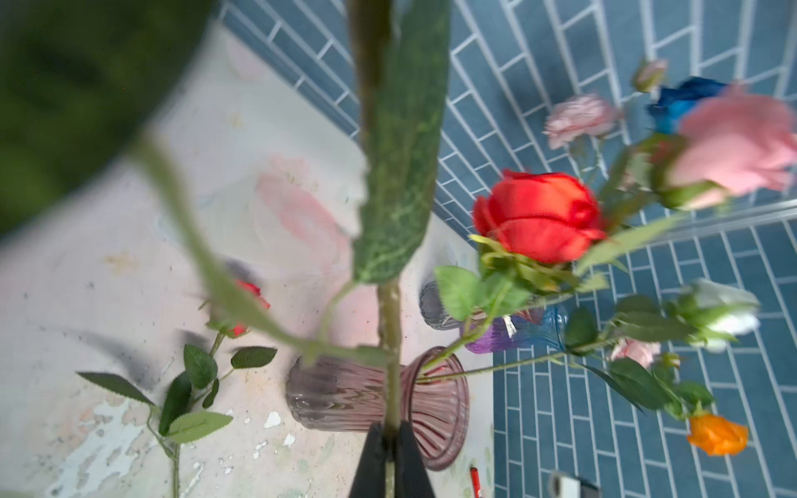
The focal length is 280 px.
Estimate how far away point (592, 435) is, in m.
0.662
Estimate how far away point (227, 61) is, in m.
0.390
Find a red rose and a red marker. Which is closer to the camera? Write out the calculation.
Red rose: pixel (541, 211), depth ≈ 17.2 cm
Red marker: pixel (474, 472), depth ≈ 64.7 cm
Comparison: 17.2 < 64.7
Closer: red rose
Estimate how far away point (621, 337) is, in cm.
26.2
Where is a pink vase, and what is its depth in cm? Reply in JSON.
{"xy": [333, 393], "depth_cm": 31.7}
